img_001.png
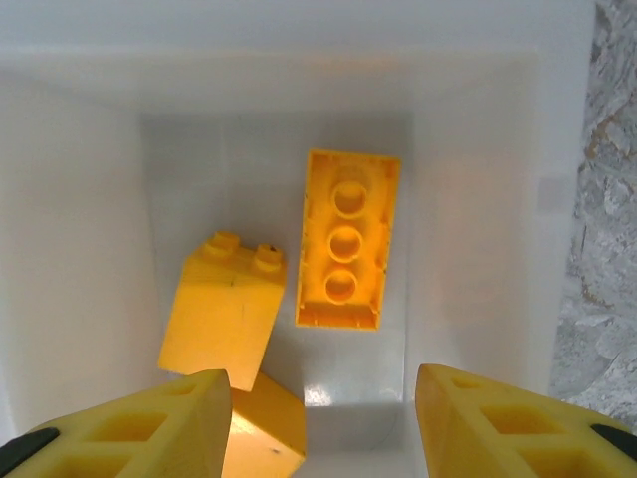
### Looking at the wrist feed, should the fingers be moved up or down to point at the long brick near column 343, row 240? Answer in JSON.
{"answer": "up"}

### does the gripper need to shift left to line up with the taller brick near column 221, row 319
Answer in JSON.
{"answer": true}

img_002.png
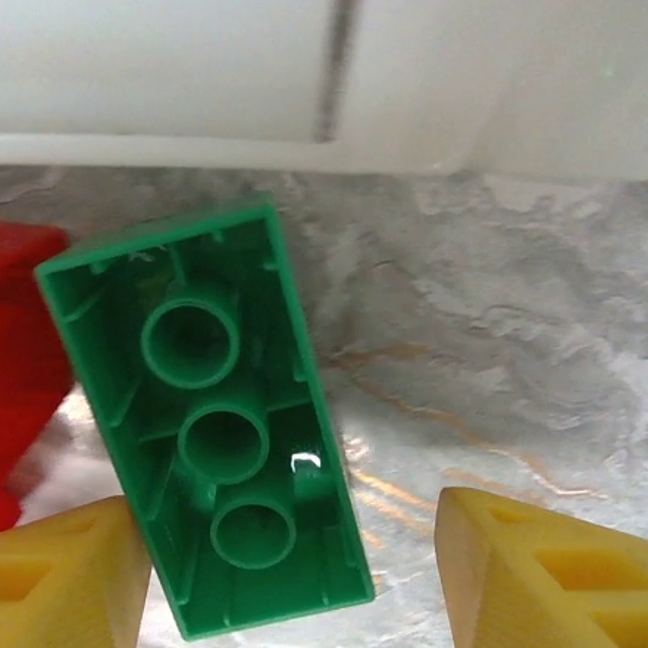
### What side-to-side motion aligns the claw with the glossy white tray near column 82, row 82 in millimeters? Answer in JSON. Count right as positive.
{"right_mm": -20}

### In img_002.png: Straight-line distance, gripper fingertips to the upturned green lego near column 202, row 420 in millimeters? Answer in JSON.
{"answer_mm": 23}

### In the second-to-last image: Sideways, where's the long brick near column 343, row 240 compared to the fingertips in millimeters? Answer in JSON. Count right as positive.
{"right_mm": 8}

